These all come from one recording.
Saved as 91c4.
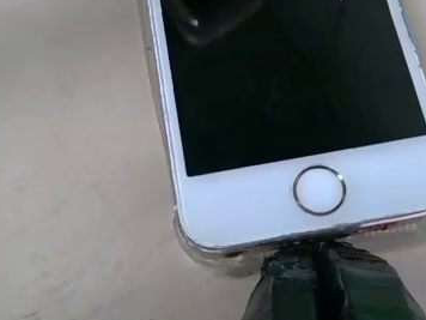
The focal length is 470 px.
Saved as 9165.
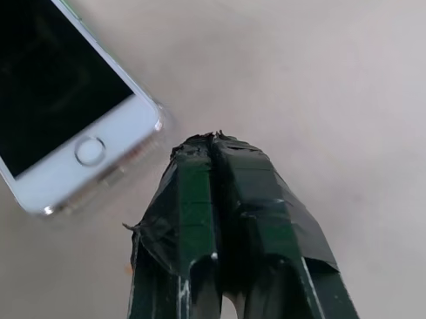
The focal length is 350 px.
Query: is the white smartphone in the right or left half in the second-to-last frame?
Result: Right
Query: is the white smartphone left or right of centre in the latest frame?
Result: Left
